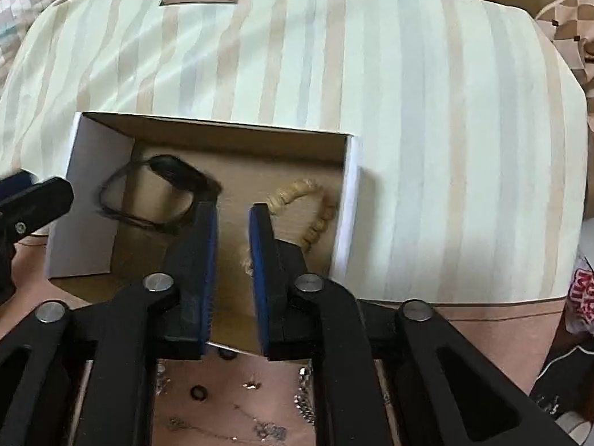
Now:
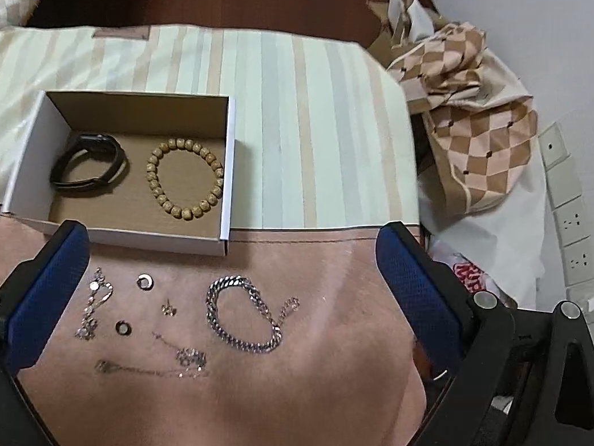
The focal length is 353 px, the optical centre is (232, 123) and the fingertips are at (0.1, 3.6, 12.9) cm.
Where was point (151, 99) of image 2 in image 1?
[239, 130]
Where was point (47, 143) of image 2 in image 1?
[103, 165]
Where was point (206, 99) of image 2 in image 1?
[317, 133]
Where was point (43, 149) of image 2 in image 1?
[100, 173]
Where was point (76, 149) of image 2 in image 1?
[144, 172]
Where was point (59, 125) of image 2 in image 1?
[117, 142]
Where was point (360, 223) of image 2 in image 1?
[506, 295]
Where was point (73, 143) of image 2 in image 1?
[139, 161]
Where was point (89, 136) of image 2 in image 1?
[158, 158]
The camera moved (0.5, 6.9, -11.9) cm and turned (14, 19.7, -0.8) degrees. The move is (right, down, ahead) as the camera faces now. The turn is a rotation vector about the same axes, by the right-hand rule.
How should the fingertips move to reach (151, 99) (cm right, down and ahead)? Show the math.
Match in image 1: (239, 130)
Lens distortion: small
Corrected for the turn = (239, 130) rotated by (-14, -19.7, 0.8) degrees = (110, 222)
Shift in y = 222 - 99 = 123 px
Pixels from centre = 222 - 123 = 99 px
Depth = (focal length * move down - pixels from centre * move ahead) / shift = (353 * 6.9 - 99 * (-11.9)) / 123 = (2435.7 - (-1178.1)) / 123 = 3613.8 / 123 = 29.4 cm
Right of the camera ~ -6.9 cm
Down from the camera ~ -2.0 cm
Offset = (right, down, depth) - fingertips = (-6.9, -2.0, 29.4) - (0.1, 3.6, 12.9) = (-7.0, -5.6, 16.5) cm
Between the fingers? no
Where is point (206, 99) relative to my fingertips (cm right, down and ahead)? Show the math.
Match in image 1: (317, 133)
Lens distortion: small
Corrected for the turn = (317, 133) rotated by (-14, -19.7, 0.8) degrees = (193, 222)
Shift in y = 222 - 99 = 123 px
Pixels from centre = 222 - 123 = 99 px
Depth = (focal length * move down - pixels from centre * move ahead) / shift = (353 * 6.9 - 99 * (-11.9)) / 123 = (2435.7 - (-1178.1)) / 123 = 3613.8 / 123 = 29.4 cm
Right of the camera = (x - centre x) * depth / focal length = (206 - 232) * 29.4 / 353 = -2.2 cm
Down from the camera = (y - centre y) * depth / focal length = (99 - 123) * 29.4 / 353 = -2.0 cm
Offset = (right, down, depth) - fingertips = (-2.2, -2.0, 29.4) - (0.1, 3.6, 12.9) = (-2.3, -5.6, 16.5) cm
Between the fingers? no
